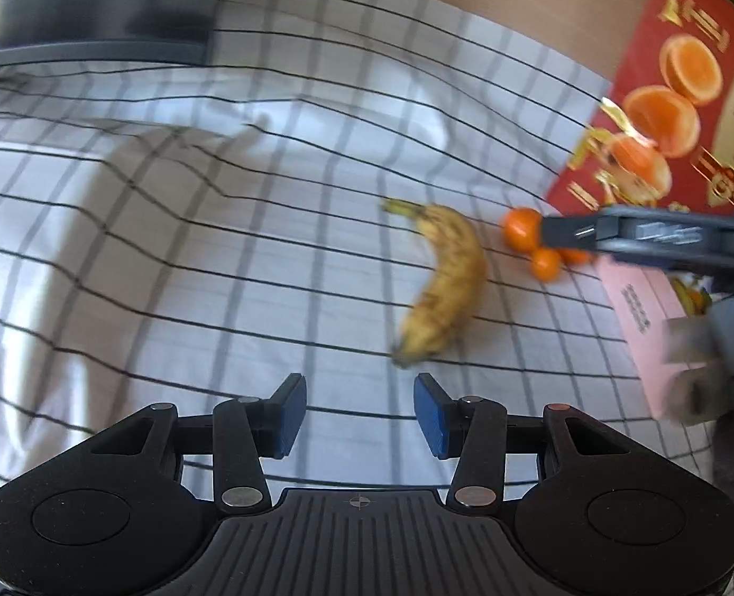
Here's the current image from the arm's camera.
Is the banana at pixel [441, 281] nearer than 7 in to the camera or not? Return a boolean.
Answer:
false
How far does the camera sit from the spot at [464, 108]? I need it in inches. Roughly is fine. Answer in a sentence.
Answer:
From where the picture was taken, the spot at [464, 108] is about 14 in away.
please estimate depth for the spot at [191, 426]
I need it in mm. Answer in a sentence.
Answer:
The depth of the spot at [191, 426] is 85 mm.
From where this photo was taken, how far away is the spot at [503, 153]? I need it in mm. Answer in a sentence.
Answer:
From the viewpoint of this photo, the spot at [503, 153] is 375 mm away.
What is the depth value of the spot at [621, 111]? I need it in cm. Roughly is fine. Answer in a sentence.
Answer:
In camera coordinates, the spot at [621, 111] has a depth of 31 cm.
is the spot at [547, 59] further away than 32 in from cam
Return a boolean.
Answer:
false
